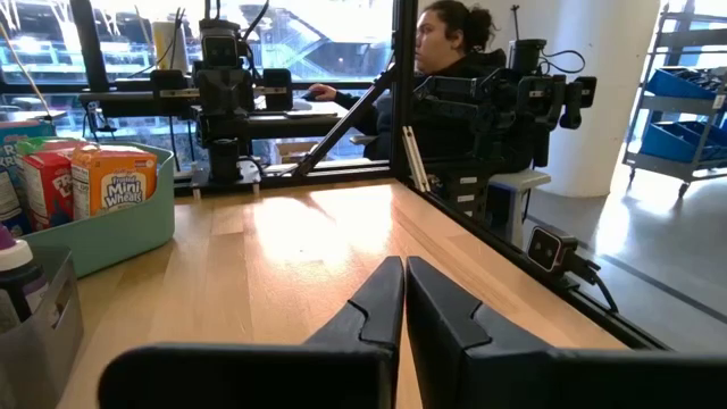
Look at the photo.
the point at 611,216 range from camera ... 2.92m.
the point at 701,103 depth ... 3.04m.
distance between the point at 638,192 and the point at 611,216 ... 0.89m.
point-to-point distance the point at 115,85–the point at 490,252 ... 1.22m.
